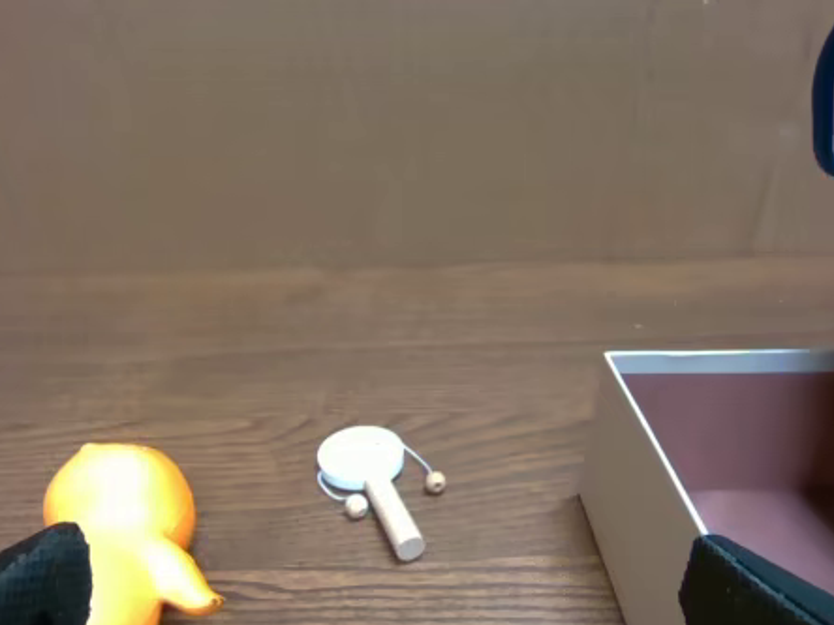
> To help someone find the orange toy, should I tell them to look right of the wooden handle in the image?
A: no
B: yes
A
> If this photo were mirrored horizontally, would the orange toy appear to the left or right of the wooden handle?
A: left
B: right
B
